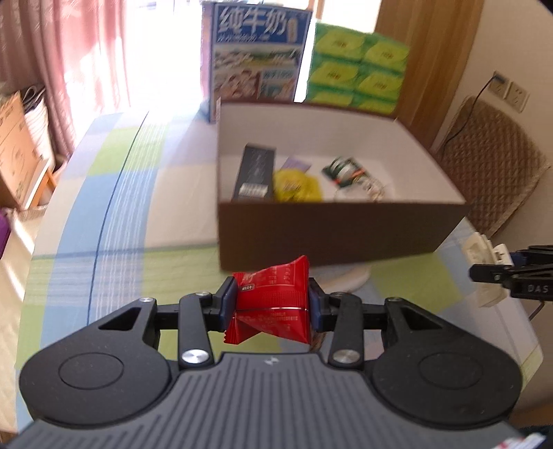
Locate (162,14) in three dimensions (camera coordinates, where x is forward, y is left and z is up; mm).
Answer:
(1002, 612, 1155)

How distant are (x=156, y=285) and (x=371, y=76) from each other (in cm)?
65.8

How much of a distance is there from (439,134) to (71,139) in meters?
1.977

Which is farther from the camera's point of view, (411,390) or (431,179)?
(431,179)

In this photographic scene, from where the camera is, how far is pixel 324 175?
1.500 feet

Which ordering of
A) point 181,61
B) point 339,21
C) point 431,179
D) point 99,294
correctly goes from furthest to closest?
point 181,61 > point 339,21 > point 431,179 > point 99,294

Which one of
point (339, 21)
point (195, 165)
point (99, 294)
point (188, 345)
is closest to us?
point (188, 345)

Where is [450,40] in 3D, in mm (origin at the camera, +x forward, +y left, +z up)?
(575, -641, 640)

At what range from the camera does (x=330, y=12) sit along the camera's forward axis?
706mm

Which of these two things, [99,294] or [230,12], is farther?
[230,12]

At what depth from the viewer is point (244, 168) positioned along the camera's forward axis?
12.41 inches

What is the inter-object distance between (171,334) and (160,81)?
1.451 metres

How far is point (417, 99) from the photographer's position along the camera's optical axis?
2.501 feet

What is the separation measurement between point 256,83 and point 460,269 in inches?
21.76

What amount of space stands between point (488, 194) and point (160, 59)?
1.680m

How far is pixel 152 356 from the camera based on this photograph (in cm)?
5.6

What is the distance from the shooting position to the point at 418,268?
0.341 m

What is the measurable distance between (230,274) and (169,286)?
0.077 meters

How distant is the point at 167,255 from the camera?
0.311 m

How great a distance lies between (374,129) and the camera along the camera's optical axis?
0.453 m

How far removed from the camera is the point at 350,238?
0.286 metres

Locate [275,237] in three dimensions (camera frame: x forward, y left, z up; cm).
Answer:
(26.3, -0.5, -1.7)

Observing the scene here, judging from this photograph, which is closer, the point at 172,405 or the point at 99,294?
the point at 172,405
